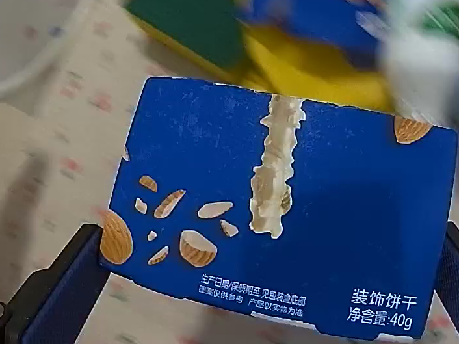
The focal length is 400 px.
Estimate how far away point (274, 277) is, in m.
0.089
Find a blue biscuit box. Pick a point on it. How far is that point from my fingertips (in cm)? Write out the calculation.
Where the fingertips would meet: at (273, 227), depth ~ 12.9 cm
Blue biscuit box: at (304, 211), depth ~ 9.4 cm
Ahead = object depth - fingertip depth = 9.4 - 12.9 = -3.5 cm
Right of the fingertips ~ 0.7 cm
Down from the fingertips ~ -1.4 cm
Total distance = sqrt(ahead**2 + right**2 + down**2) = sqrt((-3.5)**2 + 0.7**2 + (-1.4)**2) = 3.8 cm
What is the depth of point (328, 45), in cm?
17.9
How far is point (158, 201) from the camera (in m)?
0.099
